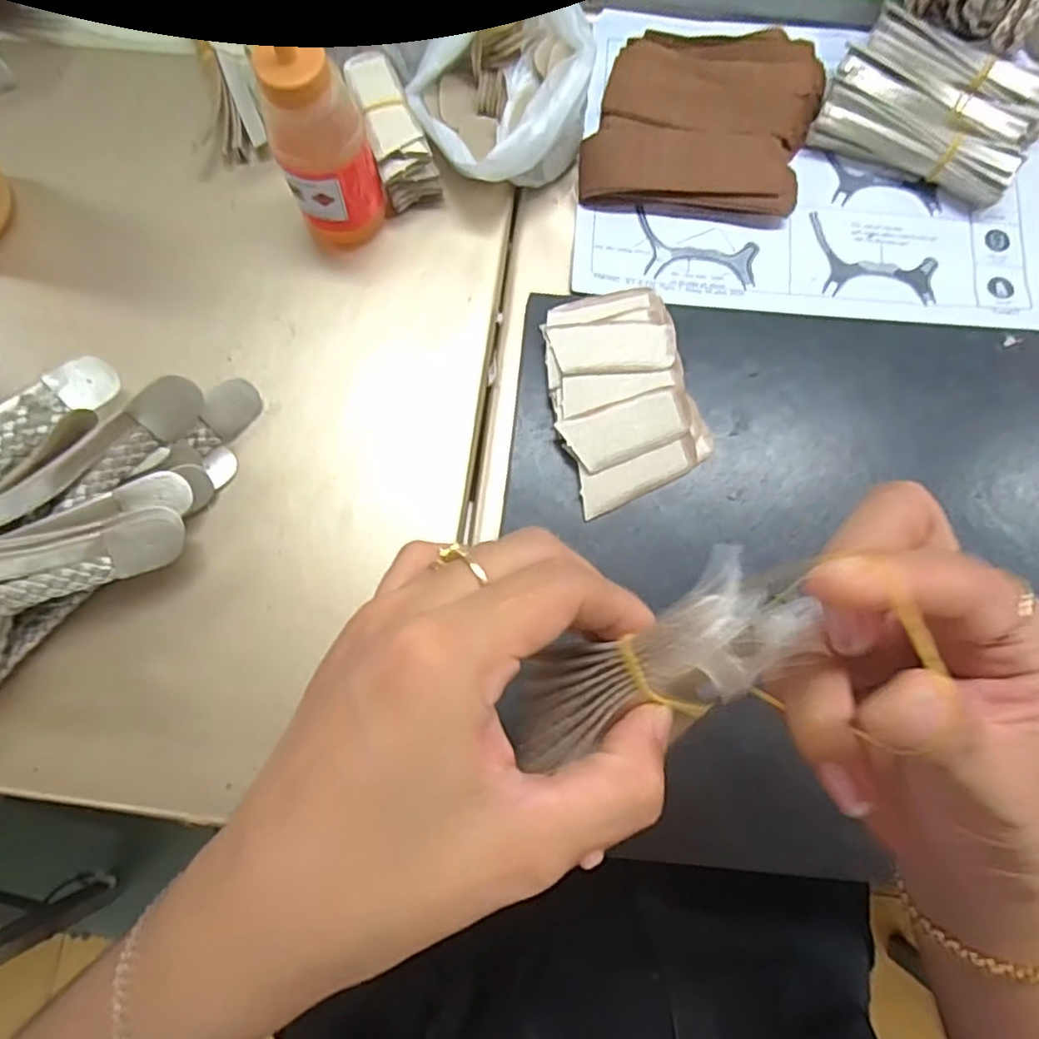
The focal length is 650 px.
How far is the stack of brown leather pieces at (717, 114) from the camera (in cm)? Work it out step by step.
Endpoints: (582, 142), (804, 141)
Real size ≈ 14.2 cm
Size in pixels = √((804 − 582)² + (142 − 141)²) = 222 px
Distance = focal length × real size / size in pixels = 650 × 14.2 / 222 = 41.6 cm
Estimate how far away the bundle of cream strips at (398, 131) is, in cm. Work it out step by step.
Endpoints: (366, 50), (419, 206)
Real size ≈ 10.2 cm
Size in pixels = √((419 − 366)² + (206 − 50)²) = 165 px
Distance = focal length × real size / size in pixels = 650 × 10.2 / 165 = 40.2 cm
